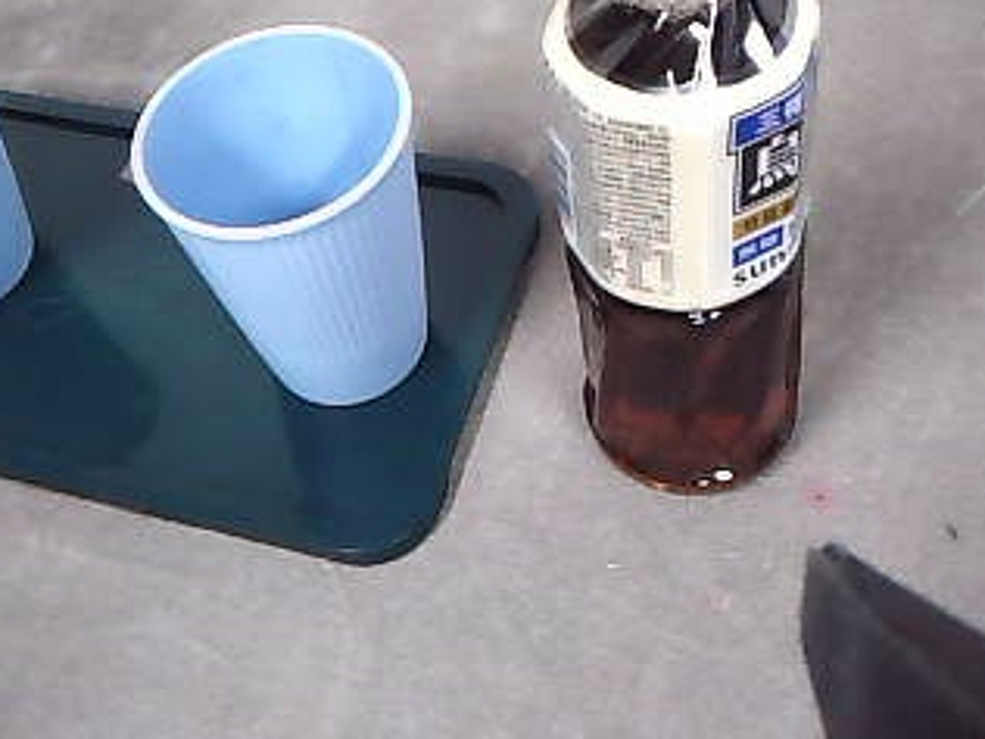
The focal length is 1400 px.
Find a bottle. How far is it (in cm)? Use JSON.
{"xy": [677, 45], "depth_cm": 29.8}
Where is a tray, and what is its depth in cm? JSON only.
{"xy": [101, 381], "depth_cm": 49.3}
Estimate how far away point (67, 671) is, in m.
0.433
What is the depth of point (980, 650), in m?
0.101
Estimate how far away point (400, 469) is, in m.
0.449
